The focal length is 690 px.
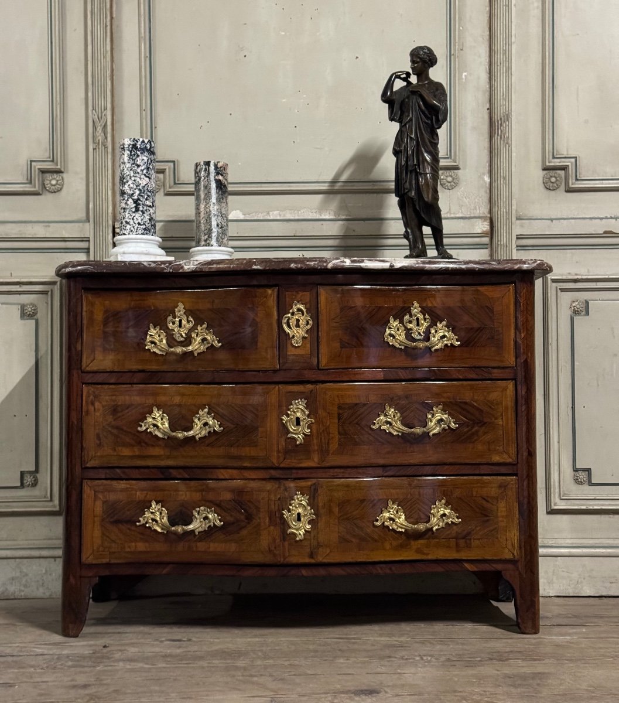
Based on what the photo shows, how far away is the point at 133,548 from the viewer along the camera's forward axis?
1542 mm

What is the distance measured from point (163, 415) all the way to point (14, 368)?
752 millimetres

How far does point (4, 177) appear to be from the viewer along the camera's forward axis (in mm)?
2062

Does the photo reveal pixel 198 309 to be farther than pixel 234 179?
No

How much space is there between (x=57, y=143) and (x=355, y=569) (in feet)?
4.91

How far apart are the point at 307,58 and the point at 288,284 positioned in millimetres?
911

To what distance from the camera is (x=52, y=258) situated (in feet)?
6.73

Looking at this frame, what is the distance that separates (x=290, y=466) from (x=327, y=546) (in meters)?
0.20

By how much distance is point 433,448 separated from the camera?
154 centimetres

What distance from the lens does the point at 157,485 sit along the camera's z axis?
1541 mm

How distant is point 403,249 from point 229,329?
2.44 feet

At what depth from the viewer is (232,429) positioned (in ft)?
5.02

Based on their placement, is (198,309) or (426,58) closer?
(198,309)

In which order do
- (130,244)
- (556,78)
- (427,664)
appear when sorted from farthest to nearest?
(556,78), (130,244), (427,664)

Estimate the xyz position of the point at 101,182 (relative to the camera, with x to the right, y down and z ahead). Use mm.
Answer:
(-622, -504, 2045)

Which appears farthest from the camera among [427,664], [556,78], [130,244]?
[556,78]

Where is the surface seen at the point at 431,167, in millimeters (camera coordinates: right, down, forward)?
(323, -486, 1807)

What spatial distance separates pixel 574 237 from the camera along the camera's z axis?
204 cm

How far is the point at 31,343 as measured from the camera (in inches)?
80.5

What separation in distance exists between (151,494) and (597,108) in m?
1.69

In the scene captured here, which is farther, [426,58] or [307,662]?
[426,58]

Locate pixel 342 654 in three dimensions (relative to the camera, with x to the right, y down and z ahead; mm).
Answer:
(72, 663, 1503)

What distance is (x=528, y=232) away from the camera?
2.05m
